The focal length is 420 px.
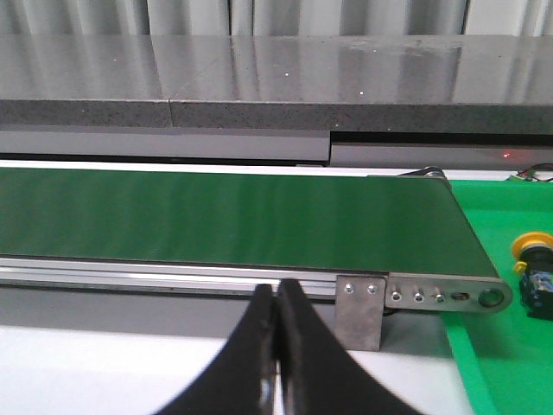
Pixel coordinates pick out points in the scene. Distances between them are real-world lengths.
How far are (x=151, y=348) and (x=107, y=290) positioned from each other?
0.09 m

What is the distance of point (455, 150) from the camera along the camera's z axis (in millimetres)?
589

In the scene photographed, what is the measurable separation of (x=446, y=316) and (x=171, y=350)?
20.6 cm

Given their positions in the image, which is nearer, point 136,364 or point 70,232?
point 136,364

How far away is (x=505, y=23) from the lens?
1.02 meters

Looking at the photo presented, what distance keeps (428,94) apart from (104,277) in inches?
18.54

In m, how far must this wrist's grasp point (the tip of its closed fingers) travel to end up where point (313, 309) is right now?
0.02

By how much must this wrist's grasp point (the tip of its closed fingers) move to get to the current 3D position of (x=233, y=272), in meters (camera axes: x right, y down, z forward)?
(-0.032, 0.022, 0.188)

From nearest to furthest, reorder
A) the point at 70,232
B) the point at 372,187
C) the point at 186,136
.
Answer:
the point at 70,232 → the point at 372,187 → the point at 186,136

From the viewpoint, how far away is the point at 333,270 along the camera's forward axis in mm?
299

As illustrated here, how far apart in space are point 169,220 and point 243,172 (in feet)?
0.83

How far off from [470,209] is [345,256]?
25.1 cm

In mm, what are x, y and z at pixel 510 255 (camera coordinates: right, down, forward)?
(231, 57, 420)

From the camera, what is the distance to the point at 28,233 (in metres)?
0.34

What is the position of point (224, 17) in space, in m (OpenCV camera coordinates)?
(-0.134, -0.483, 1.152)

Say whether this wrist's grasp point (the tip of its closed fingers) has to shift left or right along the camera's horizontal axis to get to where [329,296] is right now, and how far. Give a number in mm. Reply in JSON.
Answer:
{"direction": "right", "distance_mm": 37}

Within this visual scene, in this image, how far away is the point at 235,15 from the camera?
1.14 meters

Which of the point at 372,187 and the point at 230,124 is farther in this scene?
the point at 230,124

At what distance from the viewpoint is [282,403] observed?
0.10 meters

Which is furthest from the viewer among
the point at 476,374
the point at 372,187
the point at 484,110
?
the point at 484,110

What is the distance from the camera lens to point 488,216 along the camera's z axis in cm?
47.9

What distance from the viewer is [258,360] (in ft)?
0.25

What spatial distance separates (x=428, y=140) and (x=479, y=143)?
6.9cm

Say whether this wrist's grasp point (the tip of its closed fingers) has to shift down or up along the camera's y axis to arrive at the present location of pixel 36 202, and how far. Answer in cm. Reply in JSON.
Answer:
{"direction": "up", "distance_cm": 2.7}

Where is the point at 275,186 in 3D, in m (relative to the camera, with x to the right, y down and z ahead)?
(0.001, -0.011, 0.409)

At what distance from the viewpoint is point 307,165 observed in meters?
0.62

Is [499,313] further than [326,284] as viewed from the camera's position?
Yes
